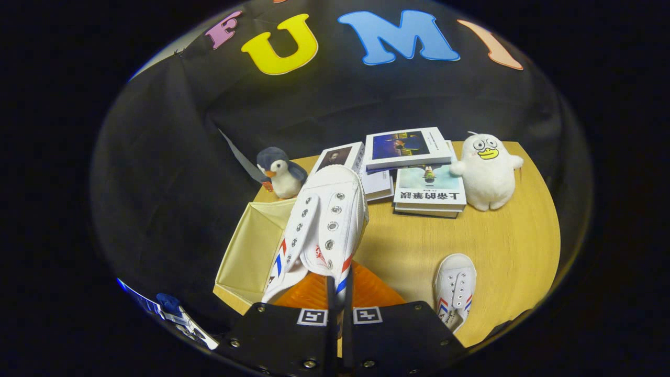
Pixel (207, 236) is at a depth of 79 cm.
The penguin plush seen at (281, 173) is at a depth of 50 cm.
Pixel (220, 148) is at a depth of 83 cm.
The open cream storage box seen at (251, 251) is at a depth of 38 cm.
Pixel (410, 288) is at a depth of 29 cm.
